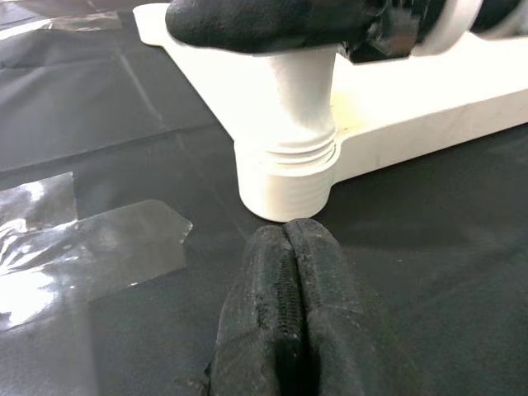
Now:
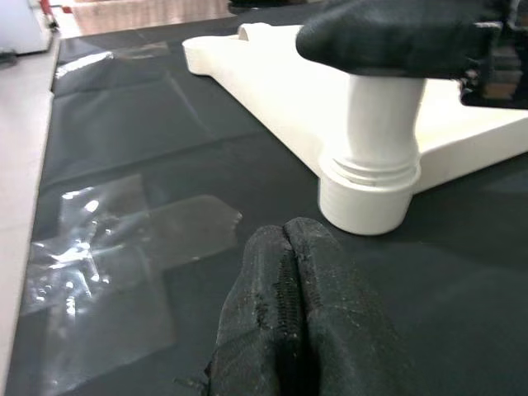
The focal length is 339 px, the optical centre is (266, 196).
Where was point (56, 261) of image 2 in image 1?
out of view
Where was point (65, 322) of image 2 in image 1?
out of view
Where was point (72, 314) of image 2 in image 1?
out of view
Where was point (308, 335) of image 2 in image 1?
on the gripper
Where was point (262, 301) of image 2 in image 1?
on the gripper
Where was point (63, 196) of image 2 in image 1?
out of view
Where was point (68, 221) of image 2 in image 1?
out of view
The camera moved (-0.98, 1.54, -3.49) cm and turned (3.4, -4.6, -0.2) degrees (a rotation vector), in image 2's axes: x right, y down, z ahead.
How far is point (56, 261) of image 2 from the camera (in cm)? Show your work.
Same point in image 1: out of view, so can't triangulate
Estimated depth: about 20.0 cm
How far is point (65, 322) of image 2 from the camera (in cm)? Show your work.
Same point in image 1: out of view, so can't triangulate
Estimated depth: about 16.9 cm
